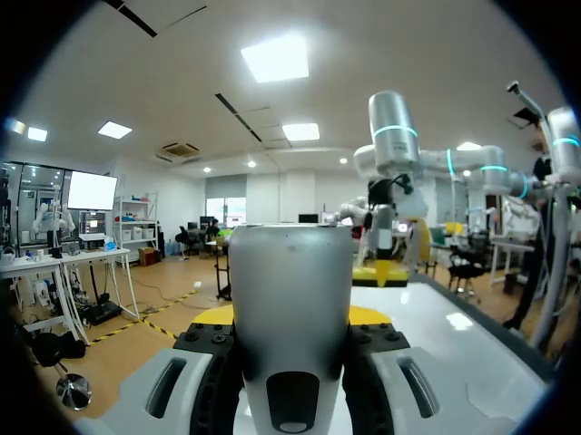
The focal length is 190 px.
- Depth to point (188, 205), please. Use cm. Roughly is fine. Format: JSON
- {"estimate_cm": 501}
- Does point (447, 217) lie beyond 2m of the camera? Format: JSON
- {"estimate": true}
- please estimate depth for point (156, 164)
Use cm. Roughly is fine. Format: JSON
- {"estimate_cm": 391}
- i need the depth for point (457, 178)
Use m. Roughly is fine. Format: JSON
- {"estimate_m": 3.31}
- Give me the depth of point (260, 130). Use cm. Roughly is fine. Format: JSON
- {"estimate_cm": 307}
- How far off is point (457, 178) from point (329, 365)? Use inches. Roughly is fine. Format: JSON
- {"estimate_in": 205}
